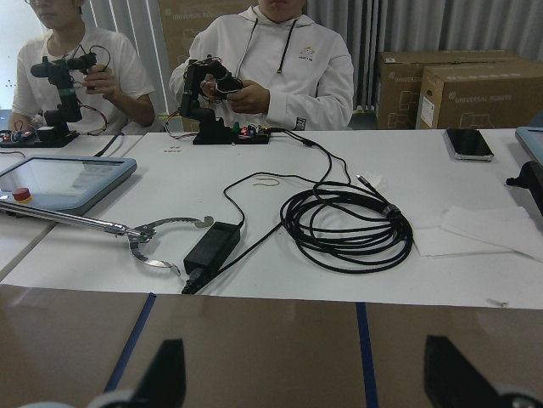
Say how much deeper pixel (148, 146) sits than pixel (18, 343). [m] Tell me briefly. Pixel (148, 146) is farther by 0.604 metres.
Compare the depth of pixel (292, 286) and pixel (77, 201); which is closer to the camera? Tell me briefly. pixel (292, 286)
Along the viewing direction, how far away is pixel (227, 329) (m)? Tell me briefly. About 0.480 metres.
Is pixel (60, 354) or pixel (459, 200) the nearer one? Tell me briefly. Pixel (60, 354) is closer.
